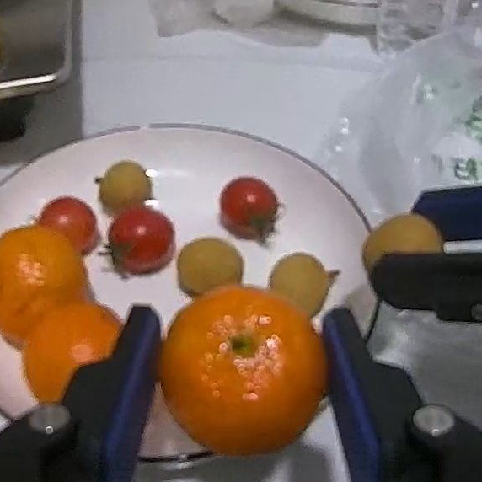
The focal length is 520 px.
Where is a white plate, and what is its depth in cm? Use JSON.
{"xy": [191, 161], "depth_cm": 26.4}
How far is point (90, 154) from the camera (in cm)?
25.5
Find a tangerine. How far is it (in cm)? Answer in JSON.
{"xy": [243, 358], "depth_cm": 10.3}
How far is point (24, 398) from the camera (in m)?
0.153
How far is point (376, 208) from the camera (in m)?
0.255
